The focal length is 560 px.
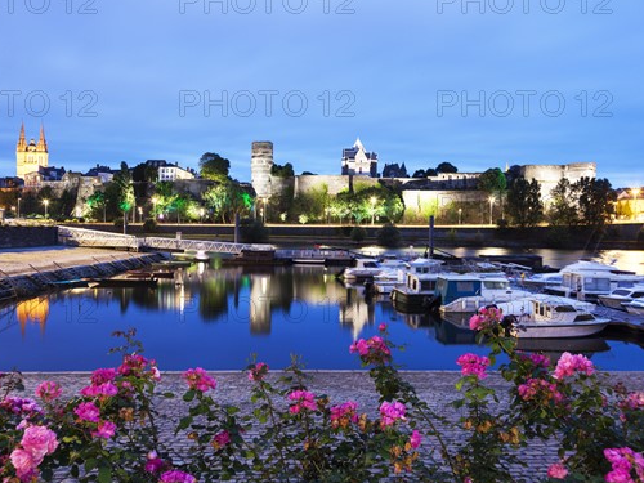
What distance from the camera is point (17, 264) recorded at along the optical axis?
1310 inches

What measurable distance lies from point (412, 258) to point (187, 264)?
2038cm

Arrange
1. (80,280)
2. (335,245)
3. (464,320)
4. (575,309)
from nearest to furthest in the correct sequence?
(575,309)
(464,320)
(80,280)
(335,245)

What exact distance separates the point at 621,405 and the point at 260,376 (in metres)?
2.35

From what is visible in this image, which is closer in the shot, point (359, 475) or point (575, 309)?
point (359, 475)

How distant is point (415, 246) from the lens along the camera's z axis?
7535 cm

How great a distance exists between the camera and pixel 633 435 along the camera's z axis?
334 cm

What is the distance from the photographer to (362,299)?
31004mm

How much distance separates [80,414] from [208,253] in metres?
65.9

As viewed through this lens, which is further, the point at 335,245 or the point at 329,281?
the point at 335,245

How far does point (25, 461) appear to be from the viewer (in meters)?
2.39

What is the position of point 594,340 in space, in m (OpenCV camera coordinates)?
(9.54, 3.48, 19.77)

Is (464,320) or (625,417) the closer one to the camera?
(625,417)

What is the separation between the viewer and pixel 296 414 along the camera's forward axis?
12.0ft

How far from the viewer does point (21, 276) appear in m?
28.4

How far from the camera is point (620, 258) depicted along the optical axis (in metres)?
64.5

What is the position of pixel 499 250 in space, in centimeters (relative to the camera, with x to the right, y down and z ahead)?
(2405, 124, 7626)

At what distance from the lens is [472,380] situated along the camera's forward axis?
352cm

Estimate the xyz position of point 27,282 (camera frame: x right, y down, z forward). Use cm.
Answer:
(-1516, 213, 2816)

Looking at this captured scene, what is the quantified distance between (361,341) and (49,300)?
27.1 m

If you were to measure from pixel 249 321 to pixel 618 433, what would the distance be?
2241cm

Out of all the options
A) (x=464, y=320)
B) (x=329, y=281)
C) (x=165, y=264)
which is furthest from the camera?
(x=165, y=264)

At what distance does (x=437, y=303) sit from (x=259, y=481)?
2367 cm
